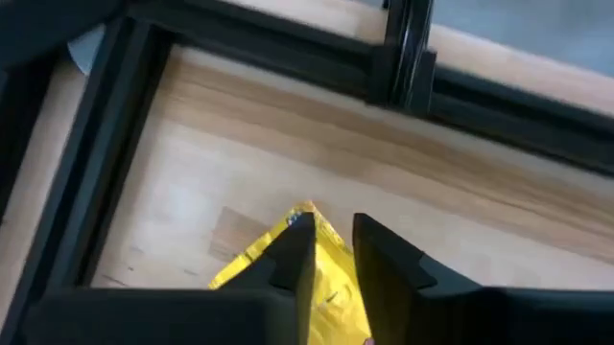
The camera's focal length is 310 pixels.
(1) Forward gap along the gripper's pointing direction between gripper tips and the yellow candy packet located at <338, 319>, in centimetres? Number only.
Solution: 1
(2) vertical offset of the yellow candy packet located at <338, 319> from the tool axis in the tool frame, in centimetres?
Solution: 5 down
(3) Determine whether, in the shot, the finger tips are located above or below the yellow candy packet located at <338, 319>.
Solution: above
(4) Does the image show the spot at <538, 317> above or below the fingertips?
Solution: below
